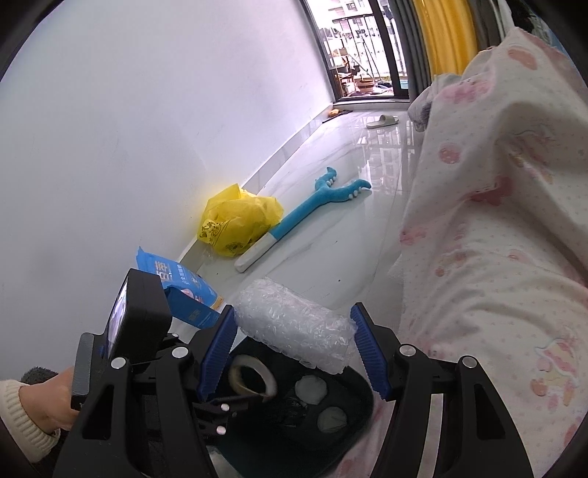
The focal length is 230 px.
estimated depth of the spot at pixel 300,163:
1254 millimeters
closest between the spot at pixel 324,69 and the spot at pixel 336,192:
the spot at pixel 336,192
farther target (the spot at pixel 379,279, the spot at pixel 429,299):
the spot at pixel 379,279
distance camera to the spot at pixel 334,72:
1635 millimeters
depth at the spot at pixel 389,256:
663 millimeters
estimated 3D distance, the spot at pixel 300,163 to the spot at pixel 334,72:
1268 millimeters
distance the spot at pixel 379,279 to the spot at pixel 429,299:
446 millimeters
